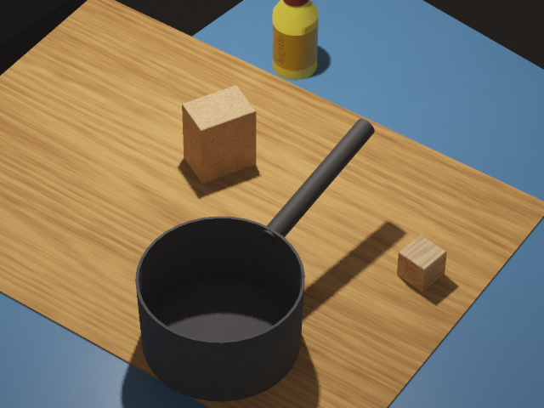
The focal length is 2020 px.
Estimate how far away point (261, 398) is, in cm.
204.0
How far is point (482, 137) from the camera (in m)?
2.305
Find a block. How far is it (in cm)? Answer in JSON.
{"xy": [422, 263], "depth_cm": 211.9}
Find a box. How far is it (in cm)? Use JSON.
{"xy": [219, 133], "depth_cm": 220.6}
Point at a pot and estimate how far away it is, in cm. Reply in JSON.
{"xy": [231, 294], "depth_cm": 213.0}
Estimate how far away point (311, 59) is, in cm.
235.8
